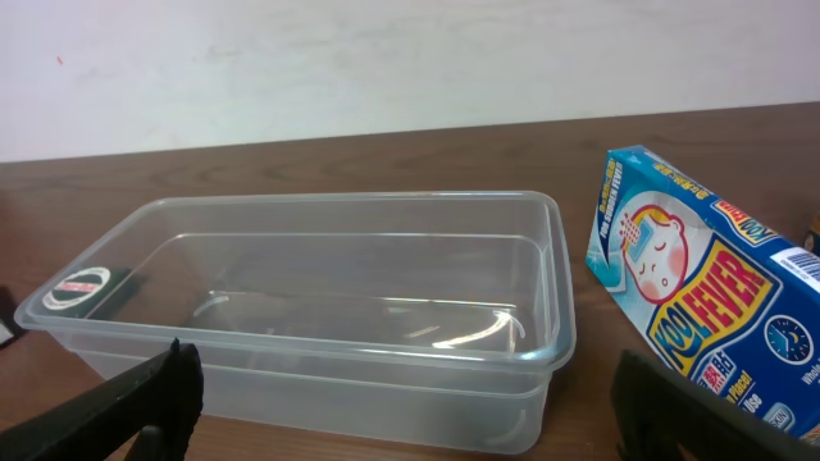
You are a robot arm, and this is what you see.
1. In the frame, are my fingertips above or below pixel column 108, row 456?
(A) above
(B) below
A
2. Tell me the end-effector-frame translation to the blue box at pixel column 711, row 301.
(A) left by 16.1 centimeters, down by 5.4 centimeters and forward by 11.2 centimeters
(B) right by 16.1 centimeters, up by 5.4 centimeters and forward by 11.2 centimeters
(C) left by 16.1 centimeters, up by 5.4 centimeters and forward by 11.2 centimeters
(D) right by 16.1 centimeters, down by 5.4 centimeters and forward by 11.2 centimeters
D
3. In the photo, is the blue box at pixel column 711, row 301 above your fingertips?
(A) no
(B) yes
B
